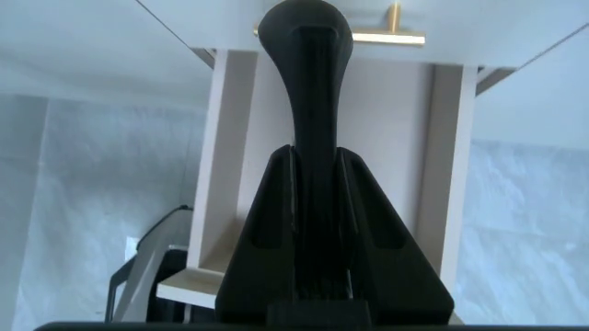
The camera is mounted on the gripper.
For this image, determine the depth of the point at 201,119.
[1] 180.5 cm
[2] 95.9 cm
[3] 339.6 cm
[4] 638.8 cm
[2]
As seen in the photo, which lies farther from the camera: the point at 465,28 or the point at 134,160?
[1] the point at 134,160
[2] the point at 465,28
[1]
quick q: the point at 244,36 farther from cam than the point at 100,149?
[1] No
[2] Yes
[1]
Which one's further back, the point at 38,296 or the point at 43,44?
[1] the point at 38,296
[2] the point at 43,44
[1]
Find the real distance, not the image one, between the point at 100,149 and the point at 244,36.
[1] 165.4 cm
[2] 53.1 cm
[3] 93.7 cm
[3]
